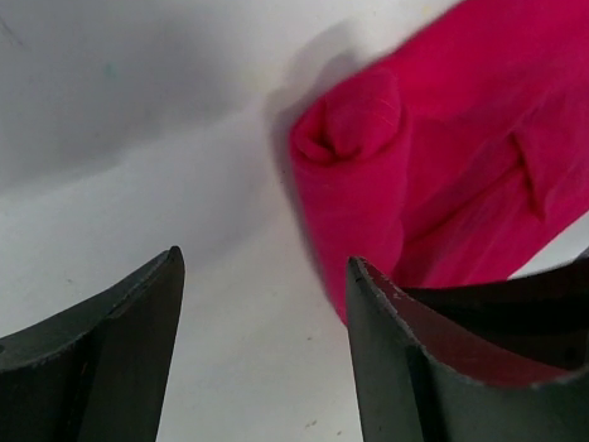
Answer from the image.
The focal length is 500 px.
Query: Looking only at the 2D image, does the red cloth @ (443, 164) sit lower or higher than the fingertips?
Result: higher
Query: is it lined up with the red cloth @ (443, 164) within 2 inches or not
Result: no
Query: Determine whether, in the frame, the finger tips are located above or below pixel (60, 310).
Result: above
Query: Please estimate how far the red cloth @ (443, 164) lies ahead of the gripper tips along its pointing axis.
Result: 11.0 centimeters
